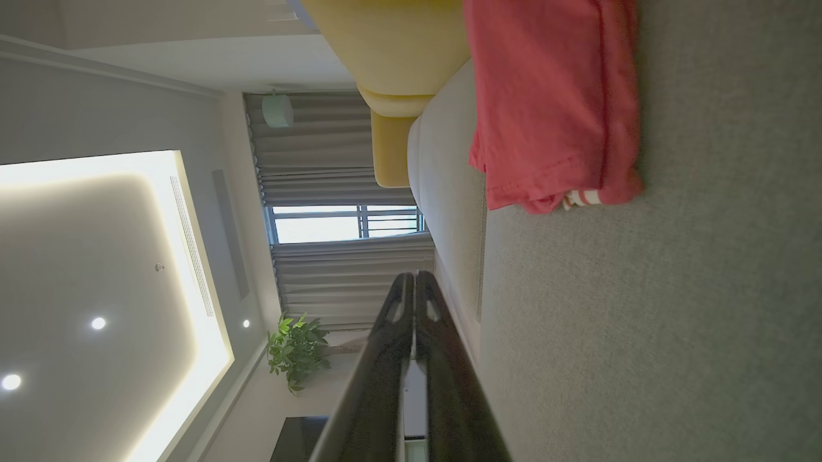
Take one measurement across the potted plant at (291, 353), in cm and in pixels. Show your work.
Actual size ~ 61.1 cm
Edge pixels: (268, 356), (325, 350)
Size in pixels = sqrt((325 - 268)**2 + (356 - 350)**2) = 57 px
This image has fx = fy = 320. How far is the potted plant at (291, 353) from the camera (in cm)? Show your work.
Distance from the camera = focal length * actual size / size in pixels = 320 * 61.1 / 57 = 343.0 cm
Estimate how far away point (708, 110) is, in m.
0.111
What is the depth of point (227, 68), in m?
2.168
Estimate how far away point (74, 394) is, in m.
1.606
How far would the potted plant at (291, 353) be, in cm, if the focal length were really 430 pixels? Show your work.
Distance from the camera = focal length * actual size / size in pixels = 430 * 61.1 / 57 = 460.9 cm
